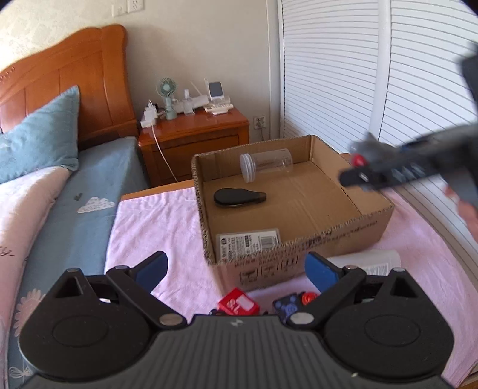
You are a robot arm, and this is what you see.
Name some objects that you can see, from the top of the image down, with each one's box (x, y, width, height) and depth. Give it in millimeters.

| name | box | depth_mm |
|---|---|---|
| green desk fan | [156, 78, 21, 42] | 923 |
| white plastic bottle | [183, 89, 12, 26] | 989 |
| white power strip | [140, 101, 18, 27] | 939 |
| wooden nightstand | [138, 108, 111, 78] | 867 |
| cardboard box | [192, 136, 201, 158] | 349 |
| clear plastic jar | [240, 149, 53, 34] | 392 |
| black handheld tool | [214, 188, 52, 19] | 366 |
| white labeled package | [217, 230, 64, 30] | 291 |
| white labeled package | [328, 249, 73, 27] | 206 |
| black handheld tool | [19, 252, 434, 137] | 48 |
| red box | [218, 288, 42, 28] | 217 |

